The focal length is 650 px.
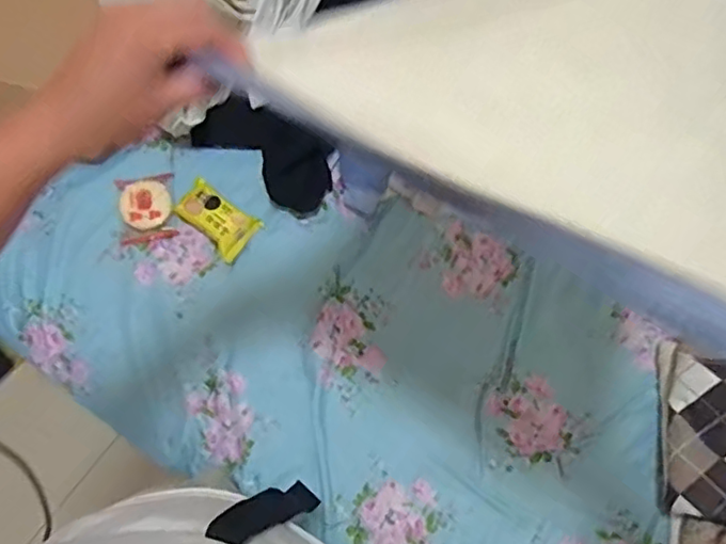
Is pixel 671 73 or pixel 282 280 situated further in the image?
pixel 282 280

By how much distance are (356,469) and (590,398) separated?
32.9 cm

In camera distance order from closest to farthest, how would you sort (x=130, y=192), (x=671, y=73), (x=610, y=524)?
(x=671, y=73) < (x=610, y=524) < (x=130, y=192)

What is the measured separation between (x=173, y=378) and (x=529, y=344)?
481mm

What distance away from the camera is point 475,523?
0.821 meters

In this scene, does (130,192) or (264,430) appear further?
(130,192)

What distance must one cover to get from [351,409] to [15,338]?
0.468 meters

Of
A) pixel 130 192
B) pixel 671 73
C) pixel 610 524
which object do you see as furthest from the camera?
pixel 130 192

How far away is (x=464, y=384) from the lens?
878 millimetres

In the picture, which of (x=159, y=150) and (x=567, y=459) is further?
(x=159, y=150)

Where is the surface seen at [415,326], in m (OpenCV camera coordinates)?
(0.074, 0.077, 0.903)

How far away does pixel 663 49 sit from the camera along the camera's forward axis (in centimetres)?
42.4

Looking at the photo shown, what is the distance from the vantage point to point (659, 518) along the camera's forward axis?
820mm

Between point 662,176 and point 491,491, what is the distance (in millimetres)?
569

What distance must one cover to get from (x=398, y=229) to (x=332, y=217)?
97 mm

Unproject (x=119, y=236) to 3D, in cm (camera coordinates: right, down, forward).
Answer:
(-34.8, -5.1, 92.2)

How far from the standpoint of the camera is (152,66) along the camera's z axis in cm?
33.4

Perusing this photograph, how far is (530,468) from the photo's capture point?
0.844 metres

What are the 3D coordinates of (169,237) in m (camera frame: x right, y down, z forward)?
(-0.277, -0.050, 0.925)

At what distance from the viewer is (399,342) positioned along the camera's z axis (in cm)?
89.5

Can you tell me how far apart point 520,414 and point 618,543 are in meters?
0.194

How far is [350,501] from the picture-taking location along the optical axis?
81.7cm

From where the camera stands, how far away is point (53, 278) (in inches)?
35.40
